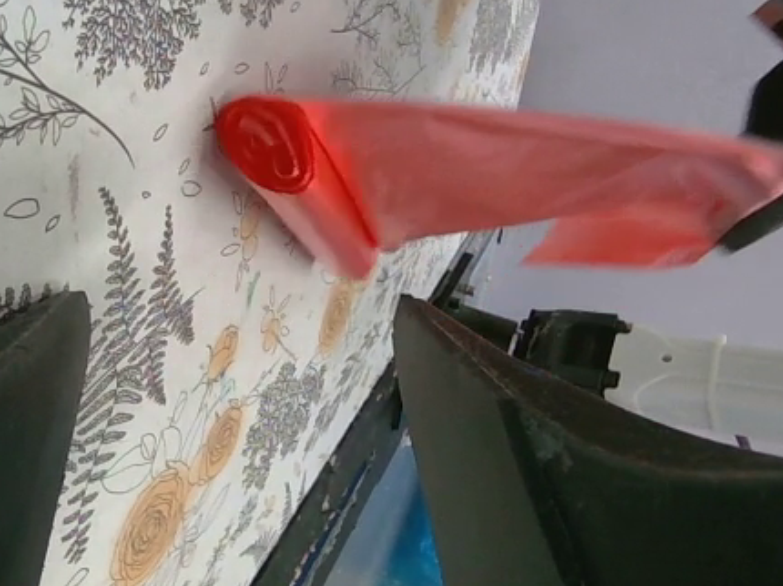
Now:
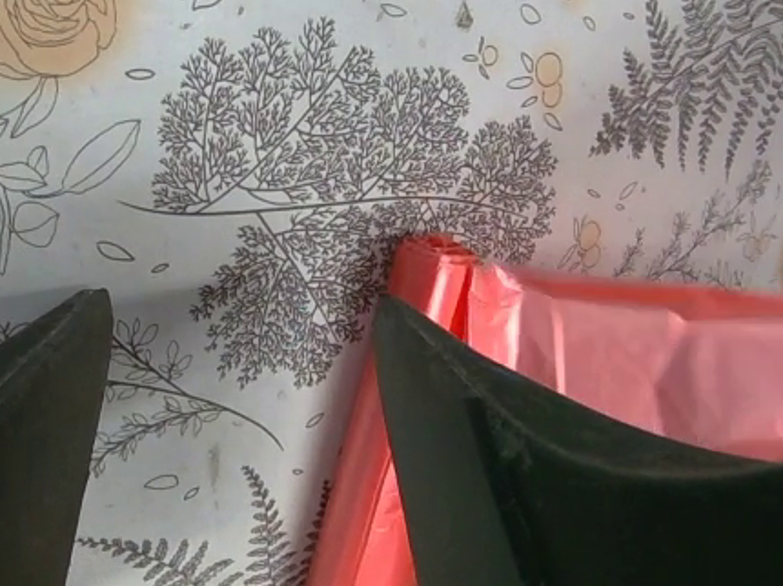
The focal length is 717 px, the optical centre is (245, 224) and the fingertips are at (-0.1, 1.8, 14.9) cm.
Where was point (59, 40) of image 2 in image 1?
out of view
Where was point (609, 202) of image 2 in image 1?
out of view
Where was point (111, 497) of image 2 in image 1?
out of view
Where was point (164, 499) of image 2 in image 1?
[25, 231]
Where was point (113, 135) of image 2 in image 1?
out of view
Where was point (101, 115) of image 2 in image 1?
out of view
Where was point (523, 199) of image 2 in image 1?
out of view
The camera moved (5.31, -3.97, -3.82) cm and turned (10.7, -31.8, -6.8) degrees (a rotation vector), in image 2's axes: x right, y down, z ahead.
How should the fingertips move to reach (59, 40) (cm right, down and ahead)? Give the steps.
Same point in image 1: out of view, so can't triangulate
Depth by eye ≈ 13.6 cm
Right of the camera = (x − centre x) × depth ÷ focal length = (59 − 245) × 13.6 ÷ 717 = -3.5 cm
Down from the camera = (y − centre y) × depth ÷ focal length = (40 − 224) × 13.6 ÷ 717 = -3.5 cm
From the fingertips = (right, down, depth) − fingertips = (-3.5, -3.5, 13.6) − (-0.1, 1.8, 14.9) = (-3.4, -5.3, -1.3) cm
Would the fingertips close on that exact spot? no
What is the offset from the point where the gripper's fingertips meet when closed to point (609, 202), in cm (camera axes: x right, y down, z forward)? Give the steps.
Same point in image 1: out of view, so can't triangulate
Depth by eye ≈ 23.1 cm
Right of the camera = (x − centre x) × depth ÷ focal length = (609 − 245) × 23.1 ÷ 717 = 11.7 cm
Down from the camera = (y − centre y) × depth ÷ focal length = (202 − 224) × 23.1 ÷ 717 = -0.7 cm
From the fingertips = (right, down, depth) − fingertips = (11.7, -0.7, 23.1) − (-0.1, 1.8, 14.9) = (11.8, -2.5, 8.2) cm
Would the fingertips close on that exact spot? no
